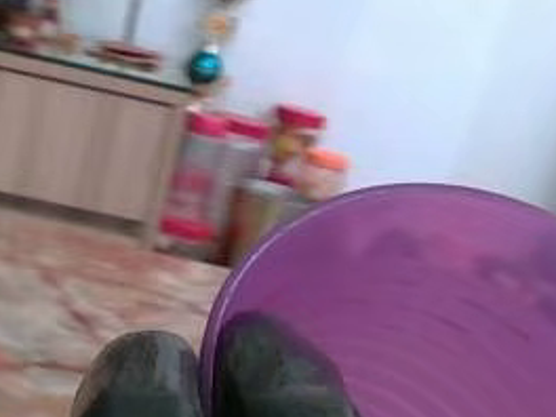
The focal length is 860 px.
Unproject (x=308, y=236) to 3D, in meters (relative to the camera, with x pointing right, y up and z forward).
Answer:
(0.004, -0.004, 0.115)

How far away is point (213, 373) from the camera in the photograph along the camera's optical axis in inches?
3.56

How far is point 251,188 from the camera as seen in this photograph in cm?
128.6

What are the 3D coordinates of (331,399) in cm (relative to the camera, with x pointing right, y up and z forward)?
(0.5, -1.6, 7.4)

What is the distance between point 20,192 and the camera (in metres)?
0.978

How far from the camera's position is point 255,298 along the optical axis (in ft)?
0.367

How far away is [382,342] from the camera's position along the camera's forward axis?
129mm

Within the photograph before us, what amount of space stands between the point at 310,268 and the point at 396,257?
1.4 cm

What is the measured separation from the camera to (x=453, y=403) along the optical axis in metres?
0.132

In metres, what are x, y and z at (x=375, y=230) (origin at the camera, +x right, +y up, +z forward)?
(0.013, -0.003, 0.121)

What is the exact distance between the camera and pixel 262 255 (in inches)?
4.32

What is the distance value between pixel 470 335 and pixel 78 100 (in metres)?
0.881

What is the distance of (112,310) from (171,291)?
0.339ft

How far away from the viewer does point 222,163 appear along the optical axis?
4.104ft

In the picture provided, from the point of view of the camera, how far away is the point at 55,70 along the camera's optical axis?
0.952m

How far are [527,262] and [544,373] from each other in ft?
0.057
